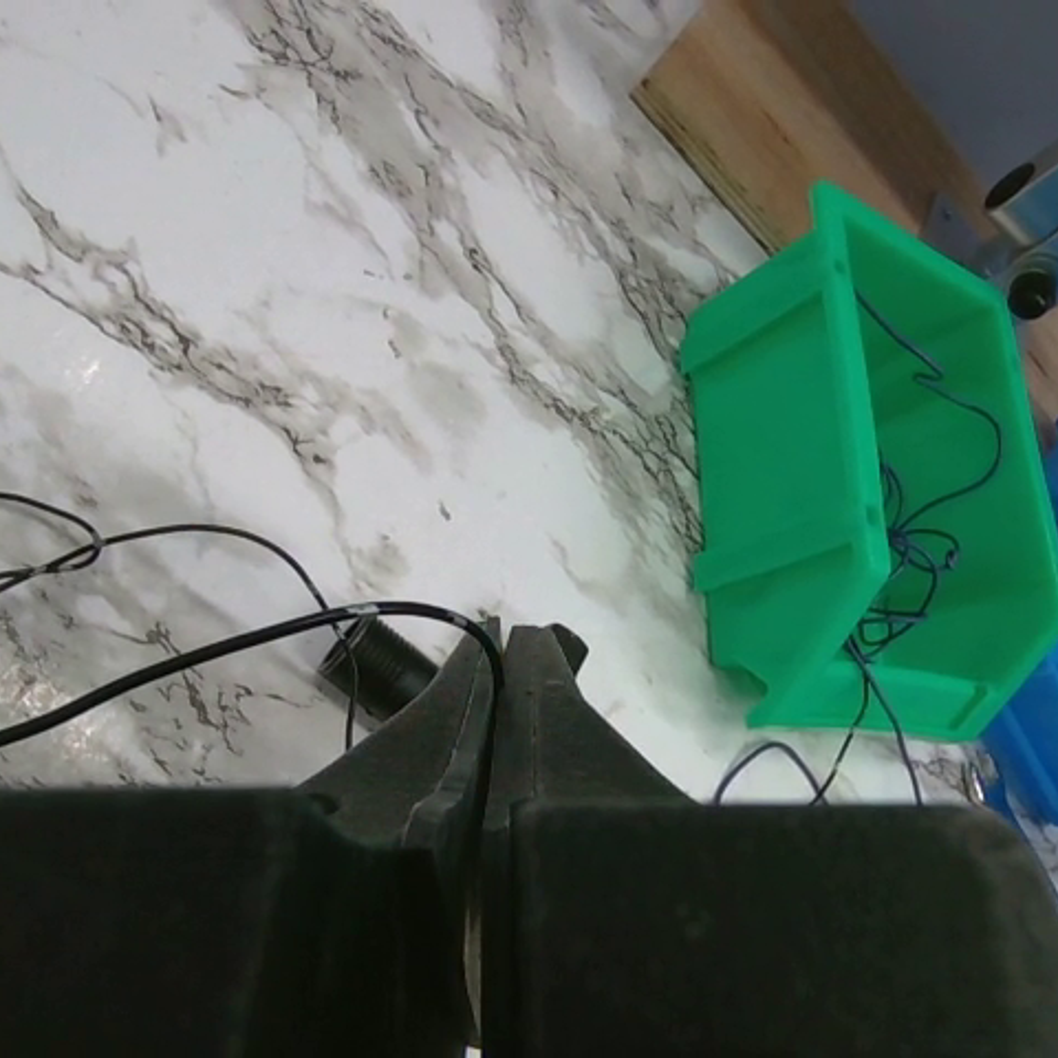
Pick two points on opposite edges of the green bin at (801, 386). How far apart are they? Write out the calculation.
True span ≈ 13.6 cm
Edge pixels: (701, 503), (1035, 432)
Span in pixels = √((1035 - 701)² + (503 - 432)²) = 341 px
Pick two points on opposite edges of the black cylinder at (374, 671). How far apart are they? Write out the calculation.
True span ≈ 1.8 cm
Edge pixels: (358, 692), (402, 637)
Span in pixels = √((402 - 358)² + (692 - 637)²) = 70 px
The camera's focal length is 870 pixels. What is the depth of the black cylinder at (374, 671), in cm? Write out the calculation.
Distance = focal length × true span / span in pixels = 870 × 1.8 / 70 = 22.4 cm
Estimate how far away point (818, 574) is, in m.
0.266
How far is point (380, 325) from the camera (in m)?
0.269
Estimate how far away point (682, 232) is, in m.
0.374
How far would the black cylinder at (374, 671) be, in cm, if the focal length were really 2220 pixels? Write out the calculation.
Distance = focal length × true span / span in pixels = 2220 × 1.8 / 70 = 57.1 cm
